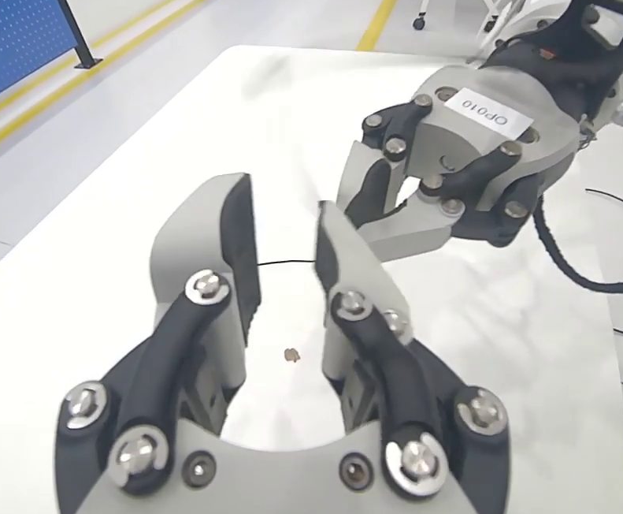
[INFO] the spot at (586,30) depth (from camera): 16 cm
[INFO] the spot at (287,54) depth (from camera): 66 cm
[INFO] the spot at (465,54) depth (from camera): 184 cm
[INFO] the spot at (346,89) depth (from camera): 57 cm
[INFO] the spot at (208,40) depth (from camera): 222 cm
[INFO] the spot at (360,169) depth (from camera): 16 cm
